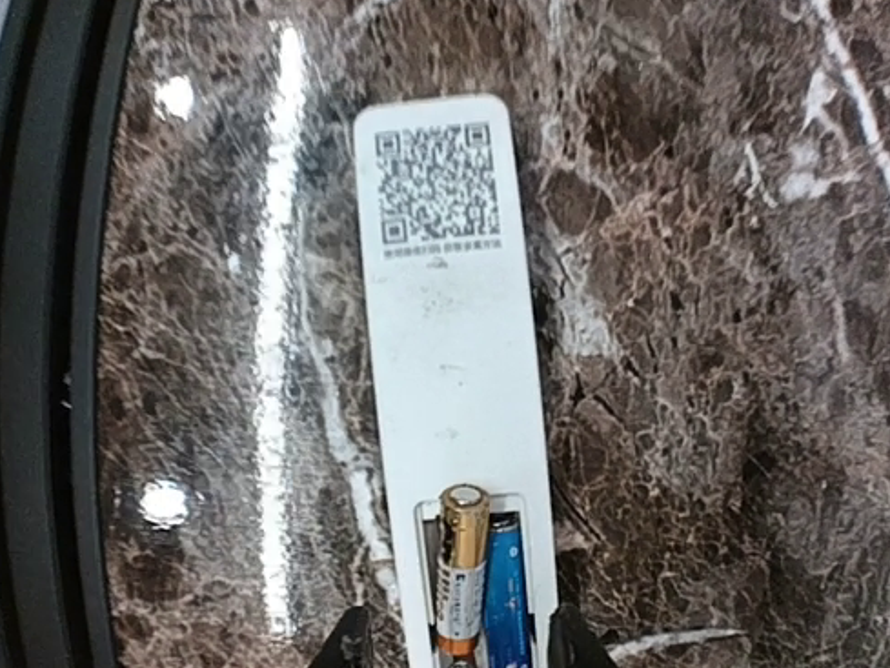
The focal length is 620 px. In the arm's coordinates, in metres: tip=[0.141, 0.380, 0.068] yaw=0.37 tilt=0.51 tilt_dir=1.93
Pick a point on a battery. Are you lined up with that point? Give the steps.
Battery: at (465, 501)
Going straight down, the gripper lands at: (460, 574)
Error right in the image ≈ 0.001 m
Error up in the image ≈ 0.016 m
Image right, in the arm's axes = (cos(yaw), sin(yaw)) = (cos(0.37), sin(0.37)) = (0.932, 0.362)
Image up, in the arm's axes = (-sin(yaw), cos(yaw)) = (-0.362, 0.932)
Move = error right × image right + error up × image up = 0.001 × (0.932, 0.362) + 0.016 × (-0.362, 0.932) = (-0.005, 0.015) m
Target = tip + move = (0.141, 0.380) + (-0.005, 0.015) = (0.136, 0.395) m
Length of the move = √((-0.005)² + 0.015²) = 0.016 m
Lined up (within 0.02 m)? 0.016 < 0.02, so yes
